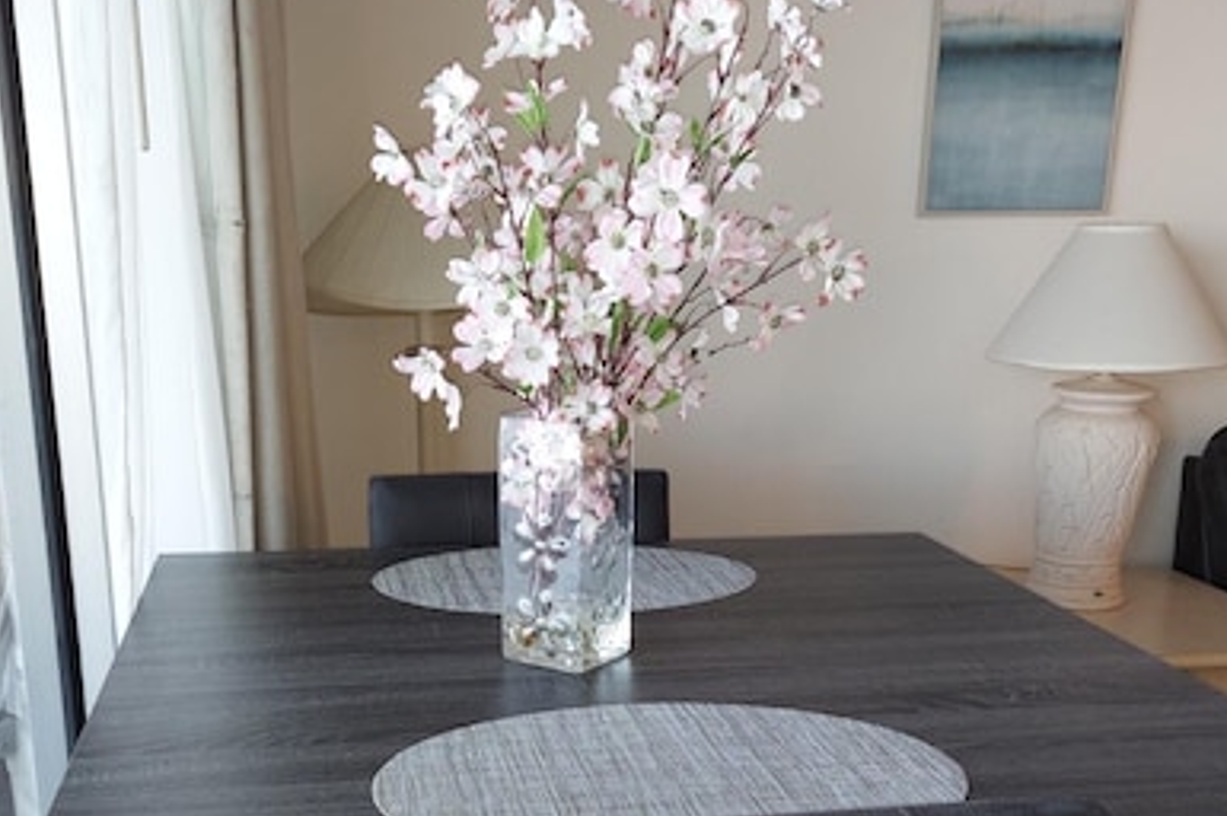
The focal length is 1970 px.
**Which is nearer to the camera, would you say: the white placemat near [651, 772] or the table lamp near [1104, 409]? Tell me briefly.**
The white placemat is in front.

**Wider than 0.5 m? I mean the table lamp near [1104, 409]. Reply YES or NO.**
NO

**I'm about to grab the glass vase near [562, 543]. How wide is it, in m? Tell me briefly.**
0.12 m, roughly.

**Could you tell me how long the table lamp near [1104, 409] is in the real world, in m? Tell me briefly.**
It's 0.57 m long.

**Quick check: how far is the glass vase near [562, 543] from the white placemat near [651, 772], in m? Tell me briefly.**
Best guess: 0.29 m.

